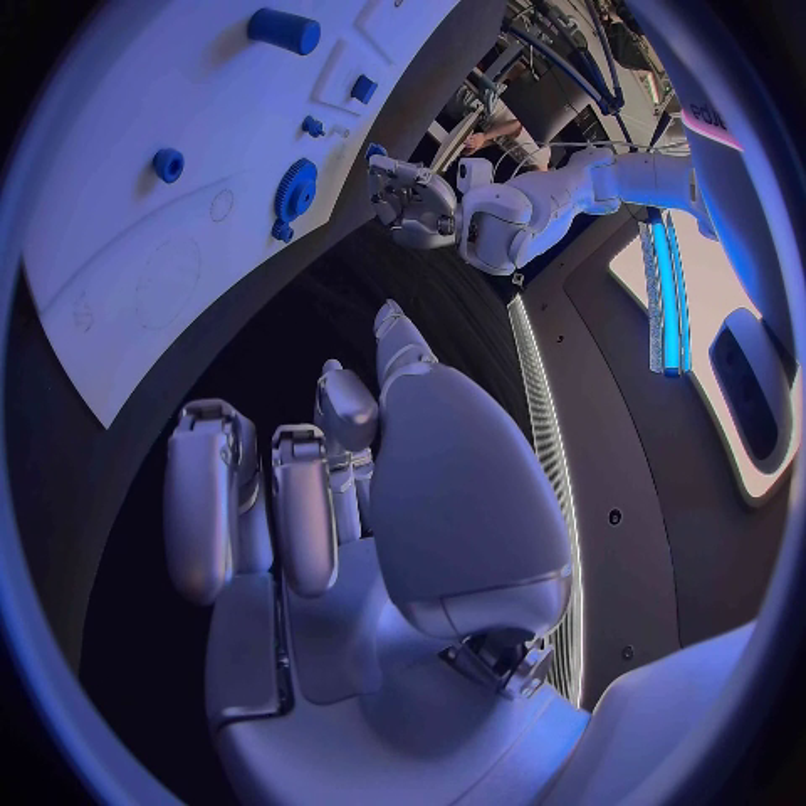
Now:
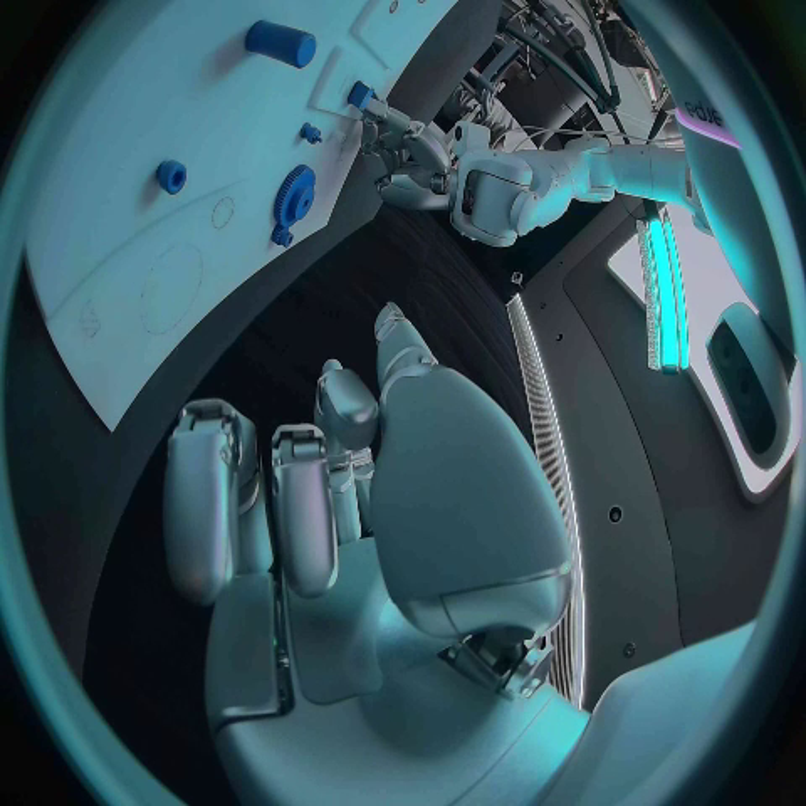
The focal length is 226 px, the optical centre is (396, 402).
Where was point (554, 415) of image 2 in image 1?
[555, 416]
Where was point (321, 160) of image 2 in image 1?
[323, 154]
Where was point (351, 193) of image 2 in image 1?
[353, 190]
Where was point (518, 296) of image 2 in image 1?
[518, 296]
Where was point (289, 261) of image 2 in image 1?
[289, 256]
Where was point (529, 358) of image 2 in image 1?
[530, 358]
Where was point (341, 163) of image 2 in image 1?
[343, 160]
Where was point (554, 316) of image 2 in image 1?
[555, 318]
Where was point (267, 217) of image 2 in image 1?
[268, 211]
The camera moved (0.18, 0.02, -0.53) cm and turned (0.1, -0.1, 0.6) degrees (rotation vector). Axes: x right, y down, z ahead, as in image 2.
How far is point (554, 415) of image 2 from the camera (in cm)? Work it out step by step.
Match in image 1: (555, 416)
Lens distortion: too large to triangulate
Depth: about 145.8 cm
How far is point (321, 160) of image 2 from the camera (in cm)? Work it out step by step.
Match in image 1: (323, 154)
Lens distortion: too large to triangulate
Depth: about 20.5 cm
